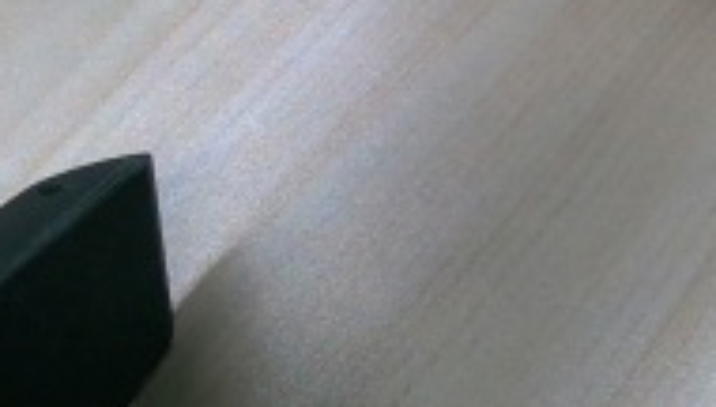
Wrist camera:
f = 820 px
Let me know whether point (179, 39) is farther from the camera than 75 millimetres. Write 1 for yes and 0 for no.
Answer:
1
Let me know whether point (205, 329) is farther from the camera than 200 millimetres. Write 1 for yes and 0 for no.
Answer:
0
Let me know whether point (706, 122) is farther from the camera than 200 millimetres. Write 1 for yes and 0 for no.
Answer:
0
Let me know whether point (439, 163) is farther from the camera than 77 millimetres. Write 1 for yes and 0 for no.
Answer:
1
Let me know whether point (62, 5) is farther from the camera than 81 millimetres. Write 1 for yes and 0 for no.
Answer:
1
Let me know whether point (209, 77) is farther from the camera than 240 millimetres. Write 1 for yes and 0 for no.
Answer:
0
